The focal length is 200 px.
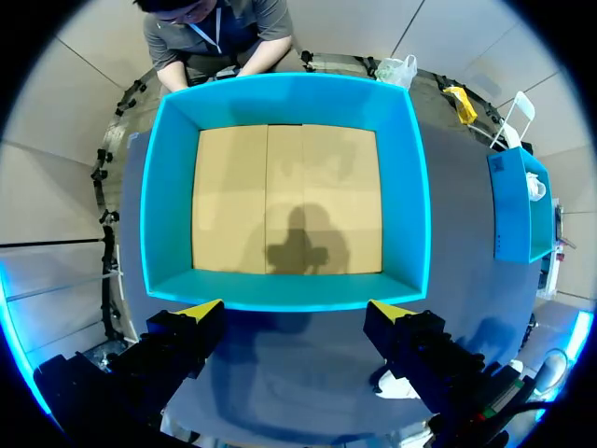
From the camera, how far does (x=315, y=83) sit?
0.713 feet

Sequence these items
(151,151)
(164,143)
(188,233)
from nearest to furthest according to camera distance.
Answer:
(151,151) → (164,143) → (188,233)

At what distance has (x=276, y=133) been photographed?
33.8 cm

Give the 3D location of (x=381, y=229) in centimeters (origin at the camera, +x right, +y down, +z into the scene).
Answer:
(15.5, 0.1, 34.1)

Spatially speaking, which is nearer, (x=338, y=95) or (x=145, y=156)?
(x=338, y=95)

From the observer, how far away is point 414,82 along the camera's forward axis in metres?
1.129

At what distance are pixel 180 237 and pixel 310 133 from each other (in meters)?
0.300

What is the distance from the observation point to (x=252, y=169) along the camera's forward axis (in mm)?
338

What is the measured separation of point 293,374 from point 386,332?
385 millimetres

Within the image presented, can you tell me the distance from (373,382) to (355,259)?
0.328m

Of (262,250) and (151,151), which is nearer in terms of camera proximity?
(151,151)

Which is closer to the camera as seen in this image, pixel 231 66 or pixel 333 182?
pixel 333 182

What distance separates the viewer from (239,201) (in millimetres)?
338

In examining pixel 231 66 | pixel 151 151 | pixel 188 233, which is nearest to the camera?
pixel 151 151

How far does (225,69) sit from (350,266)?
1016 millimetres

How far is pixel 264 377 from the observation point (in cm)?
34.3

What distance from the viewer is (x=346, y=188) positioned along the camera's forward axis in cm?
34.0

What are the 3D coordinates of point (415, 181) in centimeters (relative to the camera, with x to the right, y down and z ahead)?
(15.7, -6.2, 22.3)

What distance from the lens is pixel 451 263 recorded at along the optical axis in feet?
1.137

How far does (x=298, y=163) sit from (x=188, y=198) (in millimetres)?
212

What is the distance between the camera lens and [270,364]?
1.126ft

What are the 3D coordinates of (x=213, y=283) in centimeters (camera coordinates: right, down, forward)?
(-12.4, 8.1, 26.5)

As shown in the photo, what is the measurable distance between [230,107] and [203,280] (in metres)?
0.283
